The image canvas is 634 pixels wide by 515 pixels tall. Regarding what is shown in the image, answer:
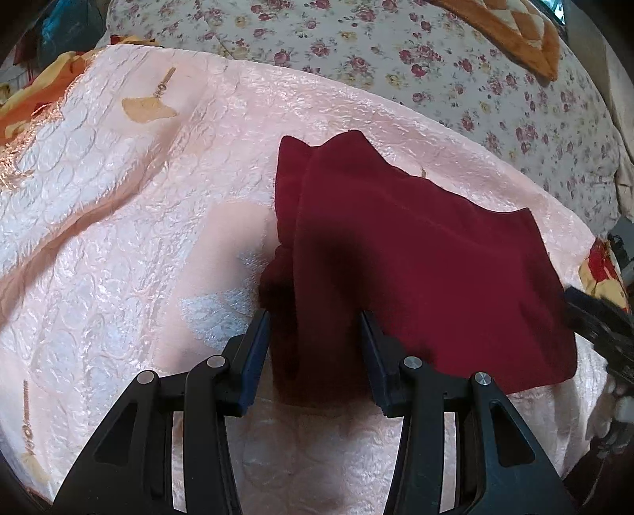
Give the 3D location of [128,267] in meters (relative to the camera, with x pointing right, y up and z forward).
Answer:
(-0.130, -0.005, 0.135)

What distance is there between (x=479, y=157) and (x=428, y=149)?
9.2 cm

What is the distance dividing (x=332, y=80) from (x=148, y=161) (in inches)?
9.59

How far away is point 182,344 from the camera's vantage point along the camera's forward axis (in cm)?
11.0

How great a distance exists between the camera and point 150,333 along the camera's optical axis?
0.365 ft

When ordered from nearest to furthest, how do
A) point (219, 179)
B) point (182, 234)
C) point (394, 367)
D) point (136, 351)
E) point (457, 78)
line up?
1. point (394, 367)
2. point (136, 351)
3. point (182, 234)
4. point (219, 179)
5. point (457, 78)

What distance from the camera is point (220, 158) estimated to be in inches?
8.92

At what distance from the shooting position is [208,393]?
0.06 metres

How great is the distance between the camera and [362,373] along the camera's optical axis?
0.12m

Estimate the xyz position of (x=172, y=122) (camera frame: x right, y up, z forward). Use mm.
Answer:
(-148, 143, 194)

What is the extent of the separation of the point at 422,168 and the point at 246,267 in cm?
29.1

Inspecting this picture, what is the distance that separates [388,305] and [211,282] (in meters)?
0.10

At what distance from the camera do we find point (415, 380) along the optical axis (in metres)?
0.07

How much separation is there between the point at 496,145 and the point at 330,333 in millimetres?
432

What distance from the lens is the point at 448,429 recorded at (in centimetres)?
11.6

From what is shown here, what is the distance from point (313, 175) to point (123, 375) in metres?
0.18

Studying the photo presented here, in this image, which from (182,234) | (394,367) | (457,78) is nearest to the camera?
(394,367)

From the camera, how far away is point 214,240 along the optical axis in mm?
155

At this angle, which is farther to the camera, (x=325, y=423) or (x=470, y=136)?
(x=470, y=136)

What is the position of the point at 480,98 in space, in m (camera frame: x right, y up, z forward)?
(0.281, 0.271, 0.271)

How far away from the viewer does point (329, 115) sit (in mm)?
277

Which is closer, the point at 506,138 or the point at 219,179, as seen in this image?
the point at 219,179

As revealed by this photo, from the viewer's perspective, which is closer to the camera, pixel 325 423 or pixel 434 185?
pixel 325 423
